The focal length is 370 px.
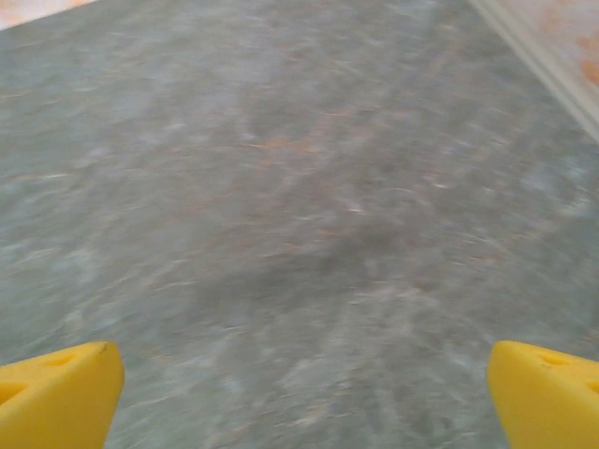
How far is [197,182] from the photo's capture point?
266mm

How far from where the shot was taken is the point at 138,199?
0.265 m

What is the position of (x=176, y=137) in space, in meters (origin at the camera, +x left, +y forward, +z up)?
(0.100, 0.287, 0.066)

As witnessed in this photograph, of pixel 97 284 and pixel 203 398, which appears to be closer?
pixel 203 398

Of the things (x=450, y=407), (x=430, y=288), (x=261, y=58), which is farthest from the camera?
(x=261, y=58)

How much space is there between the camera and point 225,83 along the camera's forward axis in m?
0.307

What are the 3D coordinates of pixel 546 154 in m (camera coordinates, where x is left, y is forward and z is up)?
(-0.163, 0.243, 0.045)

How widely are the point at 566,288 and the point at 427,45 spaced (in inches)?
8.35

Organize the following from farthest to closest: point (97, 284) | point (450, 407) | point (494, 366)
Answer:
point (97, 284) > point (450, 407) > point (494, 366)

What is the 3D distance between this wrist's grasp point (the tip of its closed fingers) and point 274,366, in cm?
12.2

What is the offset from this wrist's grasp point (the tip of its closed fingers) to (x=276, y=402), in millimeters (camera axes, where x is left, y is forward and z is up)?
(15, 103, -63)

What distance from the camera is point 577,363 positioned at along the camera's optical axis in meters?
0.077

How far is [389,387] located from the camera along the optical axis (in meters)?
0.193

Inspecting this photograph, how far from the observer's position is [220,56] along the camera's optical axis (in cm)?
32.3

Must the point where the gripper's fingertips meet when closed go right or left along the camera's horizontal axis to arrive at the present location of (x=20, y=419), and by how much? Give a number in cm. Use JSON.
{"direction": "left", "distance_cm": 5.0}

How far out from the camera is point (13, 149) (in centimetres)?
30.2

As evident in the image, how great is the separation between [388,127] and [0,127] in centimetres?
33.0

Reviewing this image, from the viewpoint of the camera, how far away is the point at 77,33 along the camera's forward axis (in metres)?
0.364

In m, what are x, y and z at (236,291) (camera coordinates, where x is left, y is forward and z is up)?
(0.041, 0.226, -0.043)

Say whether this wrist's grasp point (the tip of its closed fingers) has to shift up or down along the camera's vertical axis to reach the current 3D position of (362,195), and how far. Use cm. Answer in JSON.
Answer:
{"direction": "up", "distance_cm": 5.2}

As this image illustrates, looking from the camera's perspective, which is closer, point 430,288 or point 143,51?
point 430,288

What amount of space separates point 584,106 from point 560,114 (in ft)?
0.067

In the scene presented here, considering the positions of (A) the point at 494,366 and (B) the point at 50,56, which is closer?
(A) the point at 494,366

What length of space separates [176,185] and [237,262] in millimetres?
79

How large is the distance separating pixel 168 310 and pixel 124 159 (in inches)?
5.17

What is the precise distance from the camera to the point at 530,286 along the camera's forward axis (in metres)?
0.207

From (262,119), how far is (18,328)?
0.218m
